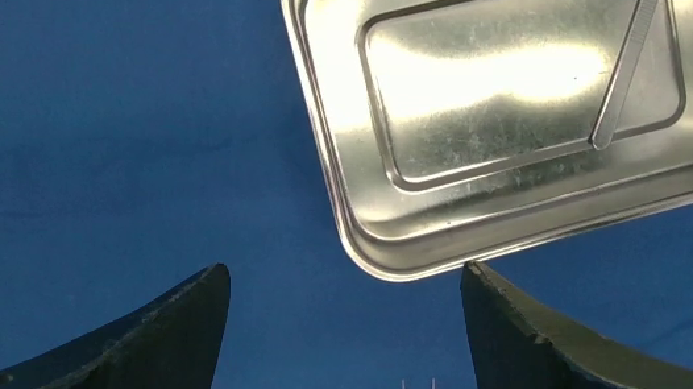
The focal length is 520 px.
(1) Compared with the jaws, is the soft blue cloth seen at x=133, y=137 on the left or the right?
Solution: left
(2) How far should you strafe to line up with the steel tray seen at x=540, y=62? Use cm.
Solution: right: 9.8 centimeters
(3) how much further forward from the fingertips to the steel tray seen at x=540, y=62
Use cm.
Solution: 15.1 centimeters
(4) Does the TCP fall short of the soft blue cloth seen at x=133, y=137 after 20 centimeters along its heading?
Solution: no
